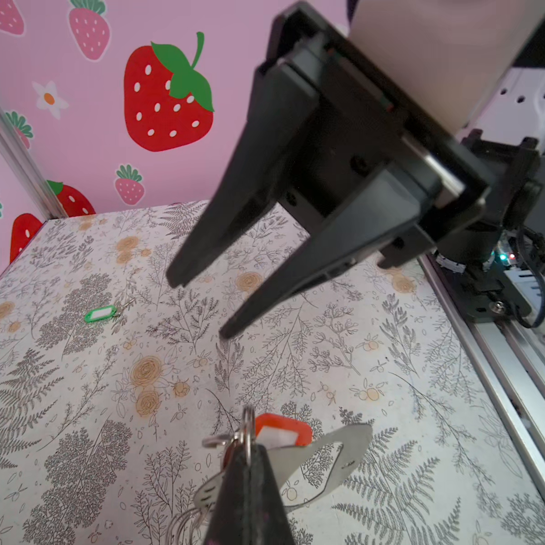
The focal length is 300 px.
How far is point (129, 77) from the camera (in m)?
0.554
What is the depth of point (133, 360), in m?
0.392
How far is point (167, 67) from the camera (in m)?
0.542
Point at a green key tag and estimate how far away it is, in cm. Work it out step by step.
Pixel: (104, 313)
Endpoints: (84, 317), (117, 309)
Span in pixels = √((117 - 84)² + (317 - 309)²) = 34 px
True span ≈ 5.1 cm
Depth = focal length × true span / span in pixels = 300 × 5.1 / 34 = 45.0 cm
